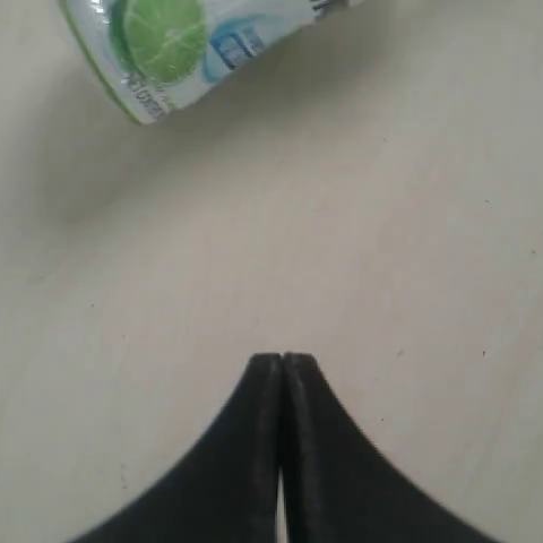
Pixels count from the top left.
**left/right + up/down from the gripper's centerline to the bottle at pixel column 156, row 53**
Left 1.9 inches, up 2.6 inches.

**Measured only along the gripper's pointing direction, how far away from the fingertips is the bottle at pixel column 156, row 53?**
4.9 inches.

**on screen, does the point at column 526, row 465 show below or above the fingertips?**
Below.

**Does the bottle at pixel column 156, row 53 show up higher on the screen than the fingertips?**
Yes.

